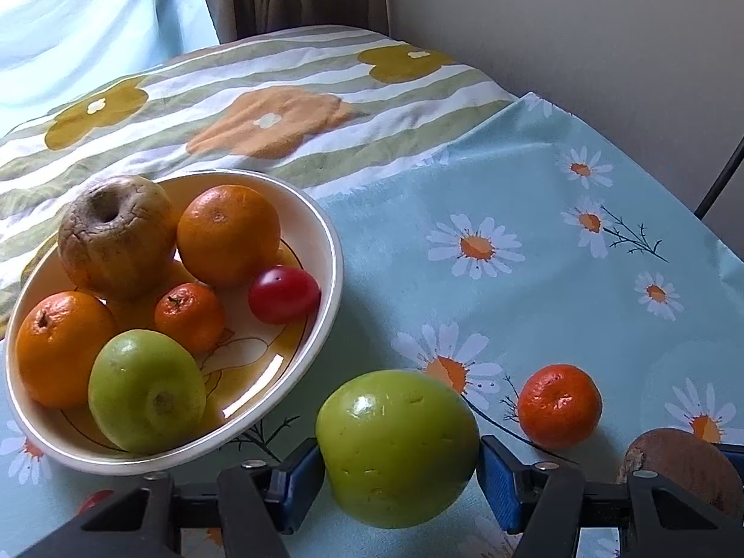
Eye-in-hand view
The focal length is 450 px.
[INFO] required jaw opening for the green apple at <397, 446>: 47 millimeters
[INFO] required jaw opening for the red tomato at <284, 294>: 36 millimeters
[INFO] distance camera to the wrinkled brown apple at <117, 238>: 189 millimeters
